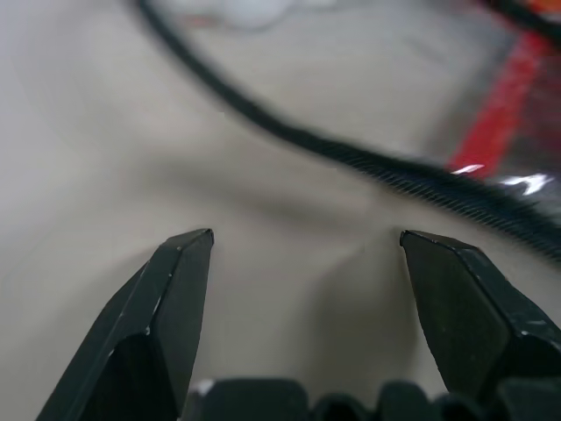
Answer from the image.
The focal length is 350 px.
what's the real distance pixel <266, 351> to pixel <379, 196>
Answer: About 59 mm.
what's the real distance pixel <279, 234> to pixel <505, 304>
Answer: About 61 mm.
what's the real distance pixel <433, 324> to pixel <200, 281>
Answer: About 59 mm.
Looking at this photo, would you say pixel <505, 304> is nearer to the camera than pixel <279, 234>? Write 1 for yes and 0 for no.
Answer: 1
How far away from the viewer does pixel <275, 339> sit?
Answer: About 91 mm.
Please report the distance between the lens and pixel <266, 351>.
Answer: About 89 mm.
